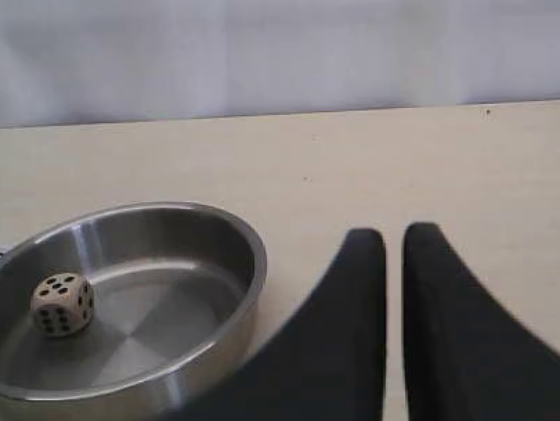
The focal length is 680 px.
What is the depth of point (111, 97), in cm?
73.2
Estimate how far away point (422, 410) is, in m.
0.091
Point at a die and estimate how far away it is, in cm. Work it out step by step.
Pixel: (64, 306)
Endpoints: (62, 273), (62, 337)
Apparent size = 337 - 273 = 64 px
True size ≈ 3.9 cm
Depth = focal length · true size / apparent size = 680 · 3.9 / 64 = 41.4 cm
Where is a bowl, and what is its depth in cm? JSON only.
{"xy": [105, 400], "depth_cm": 33.9}
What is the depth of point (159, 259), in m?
0.498
